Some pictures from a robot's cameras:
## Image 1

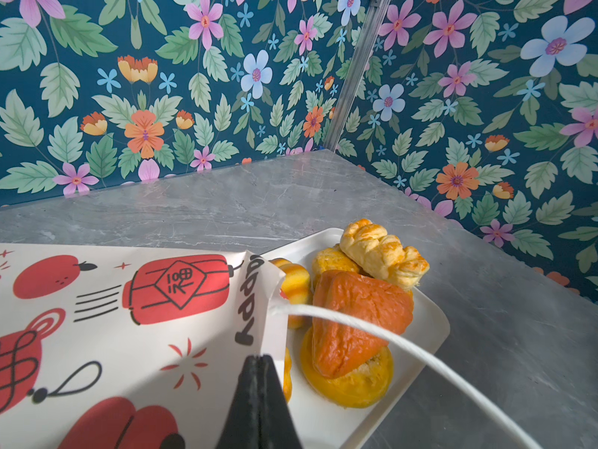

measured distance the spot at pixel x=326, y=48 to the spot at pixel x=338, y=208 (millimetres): 394
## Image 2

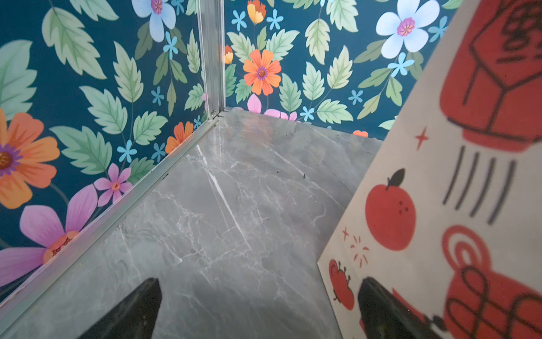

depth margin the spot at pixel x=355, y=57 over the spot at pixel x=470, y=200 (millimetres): 316
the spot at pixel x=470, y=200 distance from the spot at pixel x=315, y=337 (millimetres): 144
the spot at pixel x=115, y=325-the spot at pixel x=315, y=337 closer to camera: spot at pixel x=115, y=325
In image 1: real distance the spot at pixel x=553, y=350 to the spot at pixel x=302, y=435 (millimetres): 410
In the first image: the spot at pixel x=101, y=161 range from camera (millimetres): 393
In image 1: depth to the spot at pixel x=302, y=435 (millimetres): 228
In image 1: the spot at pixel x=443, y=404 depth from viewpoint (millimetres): 300
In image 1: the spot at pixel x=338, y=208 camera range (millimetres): 565
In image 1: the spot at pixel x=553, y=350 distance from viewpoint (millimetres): 423
